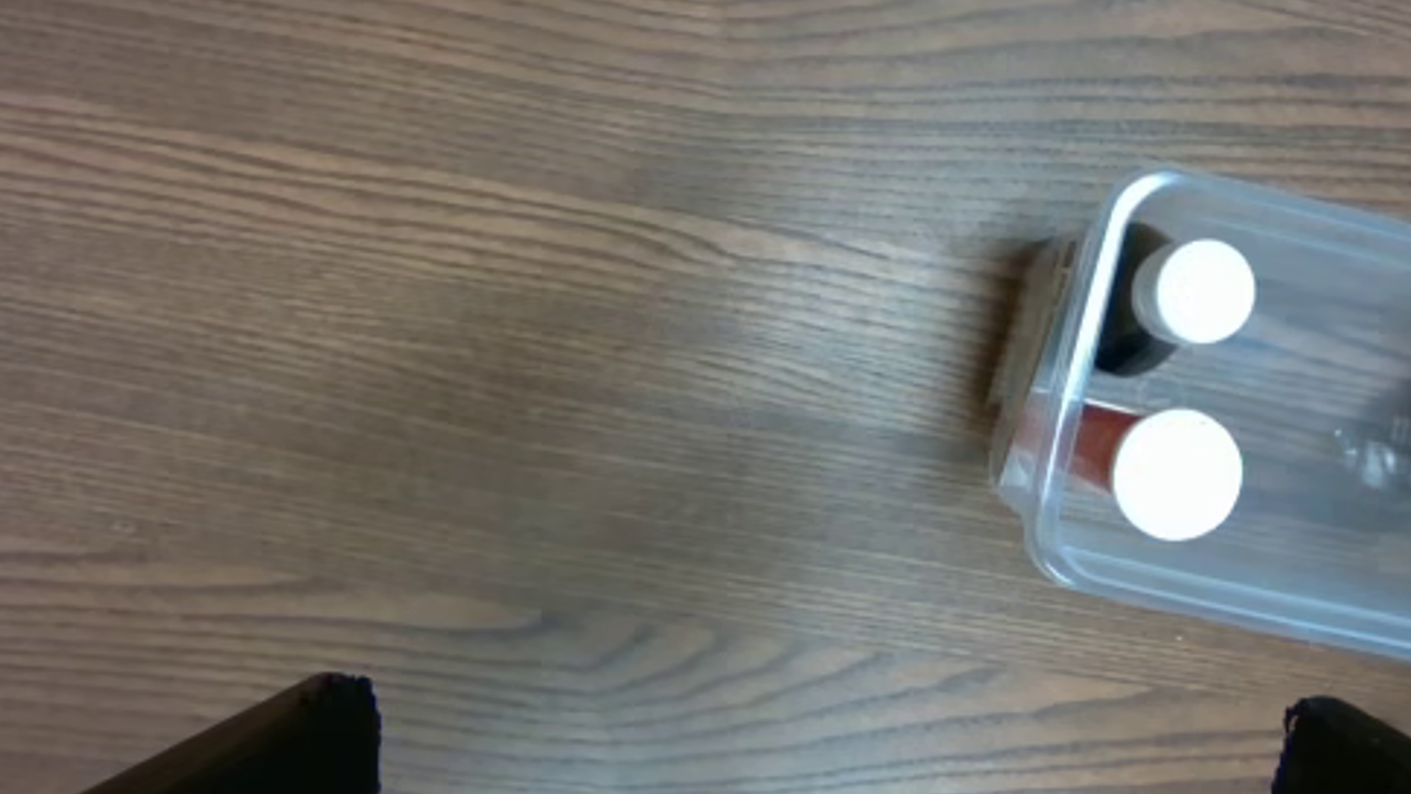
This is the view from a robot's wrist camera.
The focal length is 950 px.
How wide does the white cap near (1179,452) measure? 3.4cm.
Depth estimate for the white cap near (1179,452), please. 24.6cm.
